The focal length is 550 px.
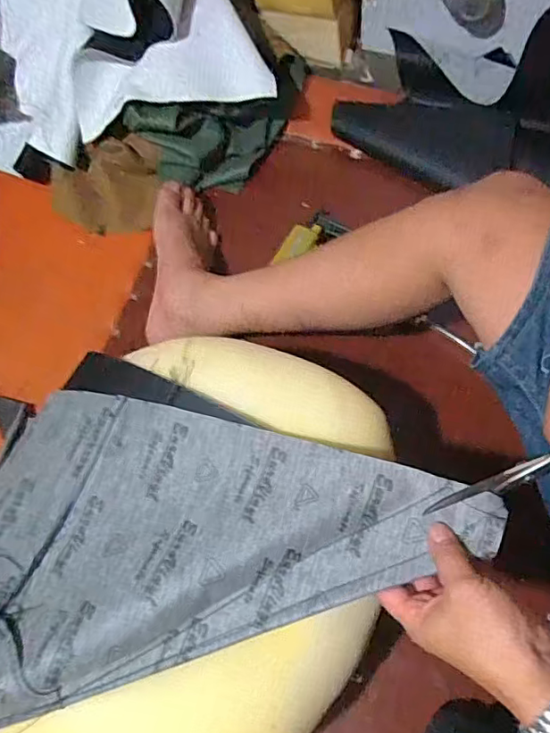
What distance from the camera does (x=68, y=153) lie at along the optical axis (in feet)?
2.792

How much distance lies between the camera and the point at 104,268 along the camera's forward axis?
0.841m

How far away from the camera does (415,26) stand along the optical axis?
2.862ft

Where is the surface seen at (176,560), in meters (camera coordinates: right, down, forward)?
(-0.076, 0.162, 0.444)

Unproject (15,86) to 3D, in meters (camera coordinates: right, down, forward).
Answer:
(-0.353, -0.380, 0.885)

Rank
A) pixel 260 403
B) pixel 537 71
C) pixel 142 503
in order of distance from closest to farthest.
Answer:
pixel 142 503 < pixel 260 403 < pixel 537 71

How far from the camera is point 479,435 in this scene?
68.1 cm

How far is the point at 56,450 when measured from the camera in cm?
54.9

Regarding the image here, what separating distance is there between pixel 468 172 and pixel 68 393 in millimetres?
624

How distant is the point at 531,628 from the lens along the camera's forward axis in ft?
1.112

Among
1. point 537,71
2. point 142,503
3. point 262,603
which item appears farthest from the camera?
point 537,71

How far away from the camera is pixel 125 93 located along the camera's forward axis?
0.786m

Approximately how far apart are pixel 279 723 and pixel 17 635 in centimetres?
22.5

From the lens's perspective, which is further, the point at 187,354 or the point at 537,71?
the point at 537,71

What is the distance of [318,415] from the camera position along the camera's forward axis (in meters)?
0.535

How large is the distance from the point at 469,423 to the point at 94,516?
45.8 cm

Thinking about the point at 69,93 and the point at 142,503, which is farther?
the point at 69,93

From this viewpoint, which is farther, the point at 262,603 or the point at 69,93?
the point at 69,93

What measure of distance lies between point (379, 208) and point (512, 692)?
695 mm

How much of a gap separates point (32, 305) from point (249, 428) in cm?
46.5

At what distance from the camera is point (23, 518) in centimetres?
51.3

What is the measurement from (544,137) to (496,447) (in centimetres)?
46.2

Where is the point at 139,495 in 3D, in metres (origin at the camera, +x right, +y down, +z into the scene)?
(-0.115, 0.121, 0.497)
